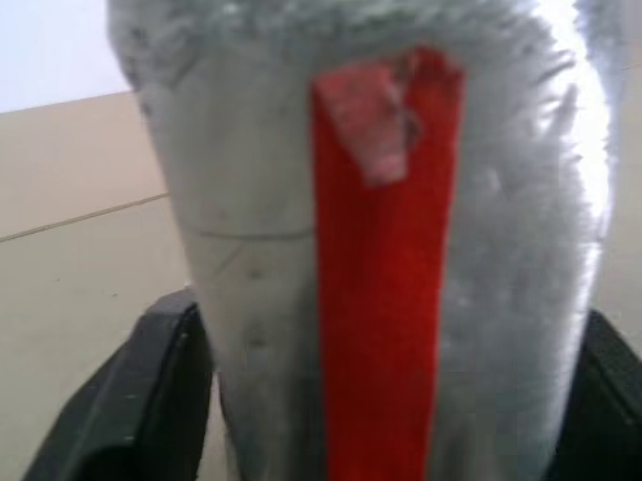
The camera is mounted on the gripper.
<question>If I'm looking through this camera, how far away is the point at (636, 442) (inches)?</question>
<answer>Around 2.4 inches.</answer>
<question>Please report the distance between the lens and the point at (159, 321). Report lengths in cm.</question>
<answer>7.3 centimetres or so.</answer>
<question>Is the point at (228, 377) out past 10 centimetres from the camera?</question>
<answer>No.</answer>
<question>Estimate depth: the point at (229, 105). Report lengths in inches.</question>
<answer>The camera is 2.1 inches from the point at (229, 105).</answer>
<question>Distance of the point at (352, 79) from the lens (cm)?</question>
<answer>Approximately 4.9 centimetres.</answer>
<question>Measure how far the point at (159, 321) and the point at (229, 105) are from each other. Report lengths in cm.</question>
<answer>Roughly 3.6 centimetres.</answer>
